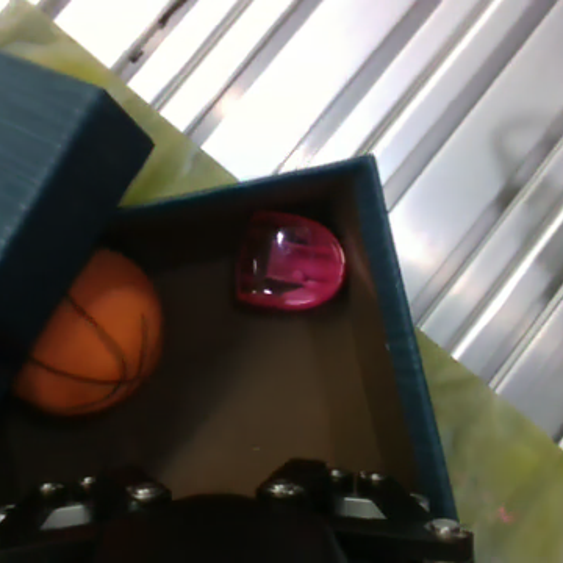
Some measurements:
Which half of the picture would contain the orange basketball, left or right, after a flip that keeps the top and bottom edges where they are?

right

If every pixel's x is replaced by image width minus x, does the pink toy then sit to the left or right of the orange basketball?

left

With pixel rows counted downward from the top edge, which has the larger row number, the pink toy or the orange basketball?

the orange basketball

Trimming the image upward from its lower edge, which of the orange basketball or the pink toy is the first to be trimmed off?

the orange basketball

